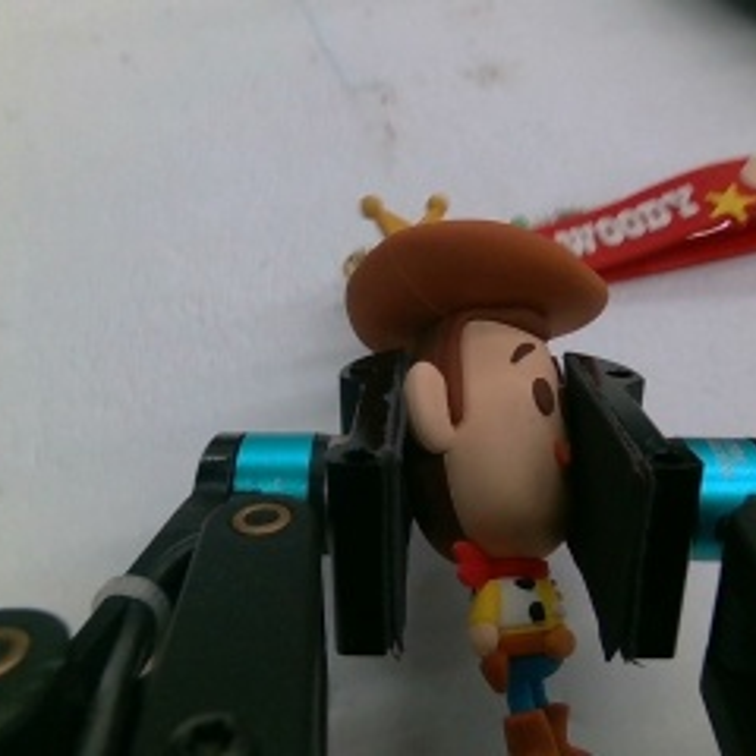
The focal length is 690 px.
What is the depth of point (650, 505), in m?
0.073
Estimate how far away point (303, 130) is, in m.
0.190
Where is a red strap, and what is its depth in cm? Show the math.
Position in the image: (744, 203)
Edge pixels: (678, 176), (700, 262)
Apparent size = sqrt((700 - 678)**2 + (262 - 176)**2) = 89 px
Real size ~ 2.0 cm
Depth = focal length * real size / apparent size = 690 * 2.0 / 89 = 15.5 cm
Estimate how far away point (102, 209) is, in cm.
17.1
